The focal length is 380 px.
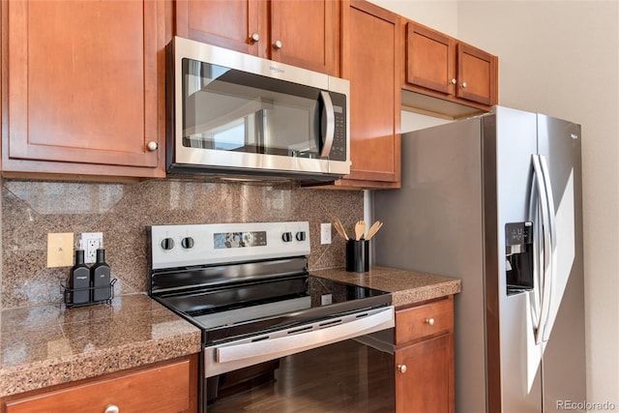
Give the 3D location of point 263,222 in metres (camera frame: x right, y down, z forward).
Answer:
(-0.22, 0.08, 1.84)

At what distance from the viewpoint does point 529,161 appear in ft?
5.76

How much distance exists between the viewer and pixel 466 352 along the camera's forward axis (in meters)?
1.73

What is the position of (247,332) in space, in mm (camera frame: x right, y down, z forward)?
(-185, 373, 1119)

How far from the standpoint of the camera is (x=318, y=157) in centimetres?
159

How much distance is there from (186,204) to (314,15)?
101 cm

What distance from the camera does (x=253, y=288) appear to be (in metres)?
1.64

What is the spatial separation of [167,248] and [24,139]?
24.7 inches

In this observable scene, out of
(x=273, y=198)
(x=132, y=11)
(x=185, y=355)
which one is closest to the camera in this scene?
(x=185, y=355)

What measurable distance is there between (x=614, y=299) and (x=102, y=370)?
93.6 inches

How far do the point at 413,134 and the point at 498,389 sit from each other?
1.26m

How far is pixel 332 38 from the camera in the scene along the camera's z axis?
68.6 inches

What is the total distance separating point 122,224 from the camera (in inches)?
59.4

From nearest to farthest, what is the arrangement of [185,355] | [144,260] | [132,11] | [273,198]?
[185,355] → [132,11] → [144,260] → [273,198]

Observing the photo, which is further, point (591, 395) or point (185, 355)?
point (591, 395)

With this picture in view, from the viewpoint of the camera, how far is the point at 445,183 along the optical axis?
1.85 meters

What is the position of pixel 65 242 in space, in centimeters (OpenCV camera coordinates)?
(-90, 13, 139)

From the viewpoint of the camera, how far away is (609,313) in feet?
6.59

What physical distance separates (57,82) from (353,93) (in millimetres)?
1199

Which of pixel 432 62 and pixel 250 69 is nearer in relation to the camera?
pixel 250 69

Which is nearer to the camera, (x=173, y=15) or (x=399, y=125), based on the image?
(x=173, y=15)

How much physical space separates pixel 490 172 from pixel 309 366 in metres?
1.13

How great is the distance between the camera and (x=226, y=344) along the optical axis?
1.08m
